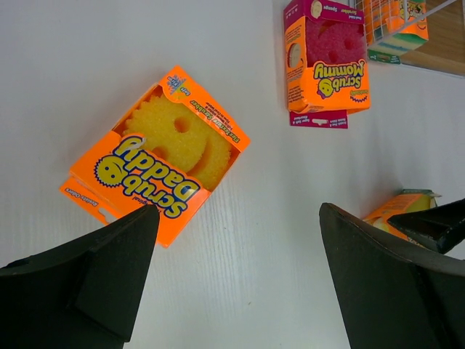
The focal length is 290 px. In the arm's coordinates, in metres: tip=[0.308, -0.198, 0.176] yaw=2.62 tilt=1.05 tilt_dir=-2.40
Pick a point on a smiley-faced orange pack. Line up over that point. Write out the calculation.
Smiley-faced orange pack: at (170, 150)
Going straight down, the gripper lands at: (179, 209)
Gap right in the picture ≈ -0.008 m
Gap up in the picture ≈ 0.053 m
Picture right, in the arm's axes = (cos(yaw), sin(yaw)) = (cos(2.62), sin(2.62)) = (-0.867, 0.498)
Picture up, in the arm's axes = (-sin(yaw), cos(yaw)) = (-0.498, -0.867)
Move = gap right × picture right + gap up × picture up = -0.008 × (-0.867, 0.498) + 0.053 × (-0.498, -0.867) = (-0.019, -0.050) m
New position = tip + move = (0.308, -0.198) + (-0.019, -0.050) = (0.289, -0.248) m
Distance to move = √((-0.019)² + (-0.050)²) = 0.053 m
Lined up to begin with (within 0.02 m)? 0.053 ≥ 0.02, so no
